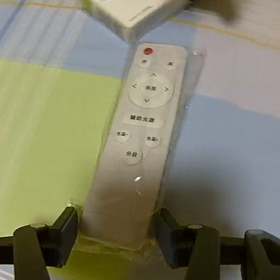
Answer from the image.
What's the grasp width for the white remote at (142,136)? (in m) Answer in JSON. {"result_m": 0.04}
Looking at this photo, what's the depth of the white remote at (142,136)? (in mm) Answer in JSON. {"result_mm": 166}
